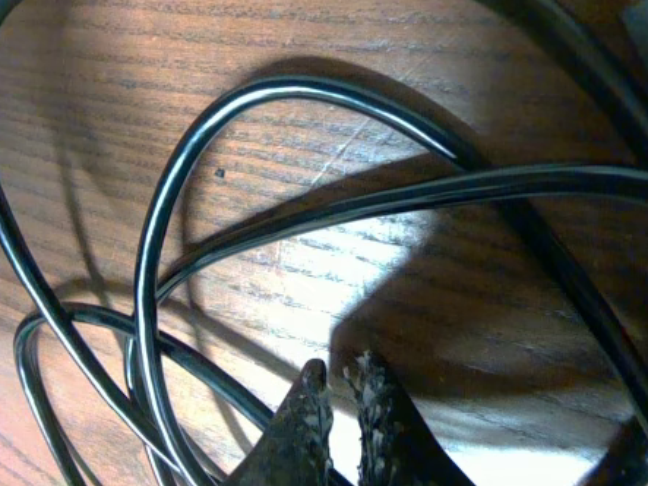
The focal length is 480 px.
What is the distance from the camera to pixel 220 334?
0.111 meters

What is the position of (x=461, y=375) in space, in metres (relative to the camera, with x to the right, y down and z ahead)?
(0.025, 0.024, 0.086)

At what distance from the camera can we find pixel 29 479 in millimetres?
188

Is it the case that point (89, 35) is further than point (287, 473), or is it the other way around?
point (89, 35)

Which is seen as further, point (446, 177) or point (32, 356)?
point (32, 356)

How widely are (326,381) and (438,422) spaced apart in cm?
2.4

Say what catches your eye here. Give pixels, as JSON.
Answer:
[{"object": "black strand", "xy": [166, 400]}]

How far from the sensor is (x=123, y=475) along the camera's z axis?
0.154 metres

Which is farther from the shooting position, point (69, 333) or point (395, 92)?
point (69, 333)

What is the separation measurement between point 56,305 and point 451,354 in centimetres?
9.1

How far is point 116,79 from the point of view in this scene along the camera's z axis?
3.91 inches

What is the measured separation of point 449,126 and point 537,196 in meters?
0.017

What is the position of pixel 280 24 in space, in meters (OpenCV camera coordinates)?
(-0.007, -0.037, 0.079)

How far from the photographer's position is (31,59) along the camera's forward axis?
0.356 feet

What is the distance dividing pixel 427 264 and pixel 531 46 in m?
0.037

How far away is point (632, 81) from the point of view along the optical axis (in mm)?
60

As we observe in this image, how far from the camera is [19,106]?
0.380 ft

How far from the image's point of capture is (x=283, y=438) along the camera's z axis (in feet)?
0.223
